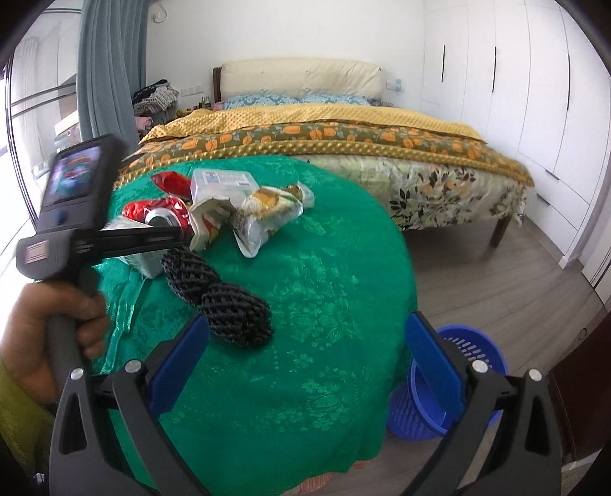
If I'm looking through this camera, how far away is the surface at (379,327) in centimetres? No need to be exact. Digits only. 20
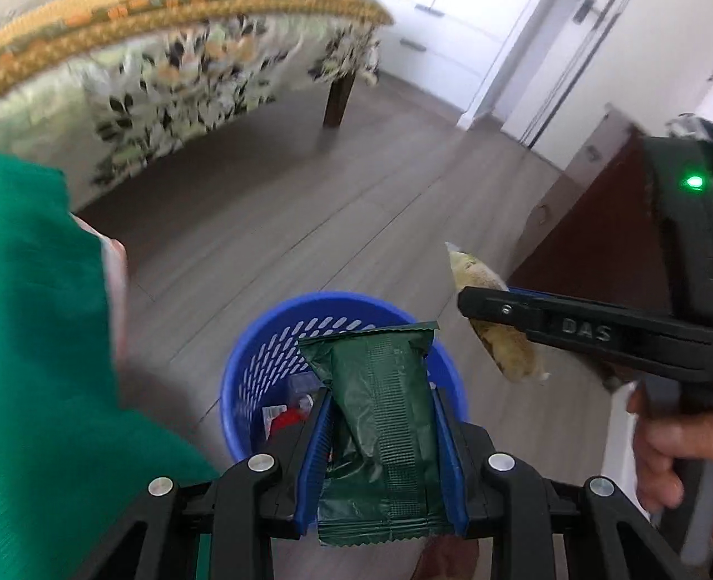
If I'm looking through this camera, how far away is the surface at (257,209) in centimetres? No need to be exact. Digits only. 79
